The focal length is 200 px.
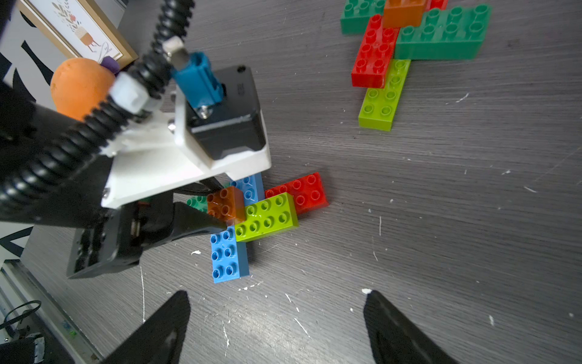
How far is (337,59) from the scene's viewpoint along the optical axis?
259 millimetres

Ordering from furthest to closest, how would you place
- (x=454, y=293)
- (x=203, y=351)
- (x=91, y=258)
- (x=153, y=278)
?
(x=153, y=278) > (x=203, y=351) > (x=454, y=293) > (x=91, y=258)

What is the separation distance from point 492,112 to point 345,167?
13.0 centimetres

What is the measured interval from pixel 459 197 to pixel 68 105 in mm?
632

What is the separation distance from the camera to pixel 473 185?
0.171m

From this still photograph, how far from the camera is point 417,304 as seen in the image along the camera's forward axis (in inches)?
6.60

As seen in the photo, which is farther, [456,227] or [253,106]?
[456,227]

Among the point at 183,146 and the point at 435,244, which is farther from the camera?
the point at 435,244

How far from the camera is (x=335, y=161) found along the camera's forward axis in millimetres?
227

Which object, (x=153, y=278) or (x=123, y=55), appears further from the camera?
(x=123, y=55)

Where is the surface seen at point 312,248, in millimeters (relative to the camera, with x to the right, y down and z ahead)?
(34, 64, 214)

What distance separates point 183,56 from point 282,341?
0.765 ft

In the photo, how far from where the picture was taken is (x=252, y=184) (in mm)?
211

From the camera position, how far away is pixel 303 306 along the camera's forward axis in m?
0.204

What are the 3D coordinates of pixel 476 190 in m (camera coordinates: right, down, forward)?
(0.164, 0.006, 0.170)

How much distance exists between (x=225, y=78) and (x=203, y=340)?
10.60 inches

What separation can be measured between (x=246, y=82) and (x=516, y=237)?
8.63 inches

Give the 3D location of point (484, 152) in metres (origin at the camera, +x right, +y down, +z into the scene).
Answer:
(0.175, -0.025, 0.174)

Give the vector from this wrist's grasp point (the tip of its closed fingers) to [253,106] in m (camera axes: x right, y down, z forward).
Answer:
(-0.012, -0.082, -0.007)

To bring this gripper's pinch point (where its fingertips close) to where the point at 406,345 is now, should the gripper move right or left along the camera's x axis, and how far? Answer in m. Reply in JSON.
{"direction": "right", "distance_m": 0.041}

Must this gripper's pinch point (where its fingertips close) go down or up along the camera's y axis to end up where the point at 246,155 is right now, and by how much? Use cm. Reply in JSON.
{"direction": "up", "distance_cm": 6.4}

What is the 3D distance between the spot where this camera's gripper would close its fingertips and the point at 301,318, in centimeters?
13.1

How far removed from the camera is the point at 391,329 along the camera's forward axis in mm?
75

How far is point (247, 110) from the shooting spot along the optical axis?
8.8 centimetres

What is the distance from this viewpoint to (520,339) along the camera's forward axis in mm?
140

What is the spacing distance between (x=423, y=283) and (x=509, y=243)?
2.64 inches

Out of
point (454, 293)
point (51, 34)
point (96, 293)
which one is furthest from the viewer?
point (51, 34)
